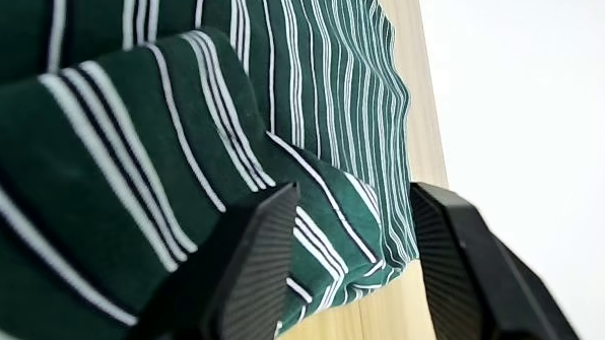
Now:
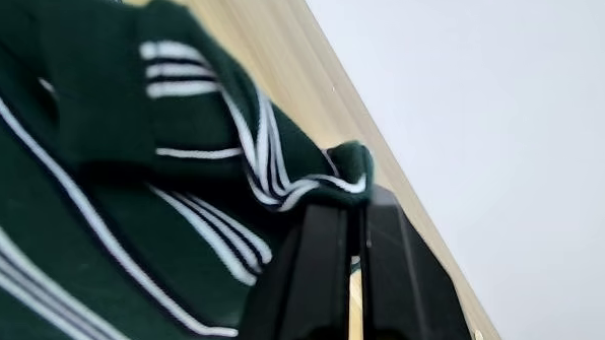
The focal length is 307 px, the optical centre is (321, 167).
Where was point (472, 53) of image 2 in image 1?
[567, 151]
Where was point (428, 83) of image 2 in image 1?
[520, 161]
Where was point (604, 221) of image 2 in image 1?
out of view
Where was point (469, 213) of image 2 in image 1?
hidden
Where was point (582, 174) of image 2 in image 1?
out of view
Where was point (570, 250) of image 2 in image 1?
out of view
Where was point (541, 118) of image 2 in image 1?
out of view
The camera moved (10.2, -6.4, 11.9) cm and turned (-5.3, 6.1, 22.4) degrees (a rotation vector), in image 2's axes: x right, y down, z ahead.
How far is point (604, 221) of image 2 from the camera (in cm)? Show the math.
Match in image 1: out of view, so can't triangulate
Estimated depth ≈ 48.3 cm
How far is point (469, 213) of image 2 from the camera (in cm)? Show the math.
Match in image 1: hidden, so can't triangulate
Estimated depth ≈ 54.9 cm
